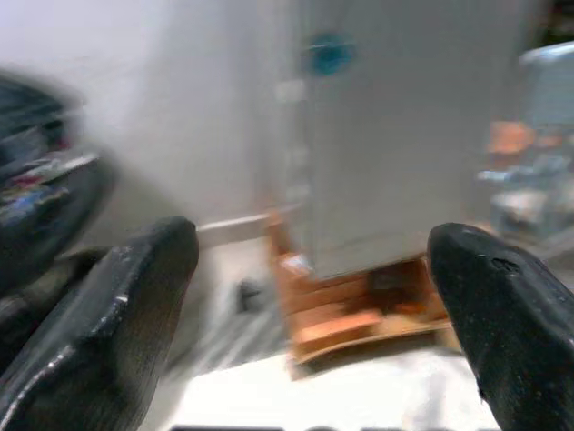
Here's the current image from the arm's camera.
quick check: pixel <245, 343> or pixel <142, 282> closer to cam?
Should be pixel <142, 282>.
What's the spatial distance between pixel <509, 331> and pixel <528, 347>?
5 mm or so.
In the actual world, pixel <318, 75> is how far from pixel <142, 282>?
Approximately 612 mm.
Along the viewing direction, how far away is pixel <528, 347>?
The camera is 63 mm from pixel <528, 347>.
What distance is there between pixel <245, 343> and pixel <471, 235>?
My estimate is 954 mm.
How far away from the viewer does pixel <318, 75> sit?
623 mm, roughly.
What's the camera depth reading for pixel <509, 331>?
That's 68 mm.
